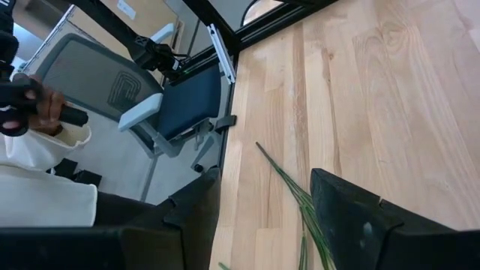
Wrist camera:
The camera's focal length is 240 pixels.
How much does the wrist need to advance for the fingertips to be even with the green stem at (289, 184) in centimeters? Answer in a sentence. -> Measured along the approach axis, the fingertips are short of the green stem at (289, 184) by 24.2 cm.
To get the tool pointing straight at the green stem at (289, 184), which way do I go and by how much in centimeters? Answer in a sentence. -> Lining the jaws up with the green stem at (289, 184) requires a translation of 6.5 cm to the right and 15.2 cm down.
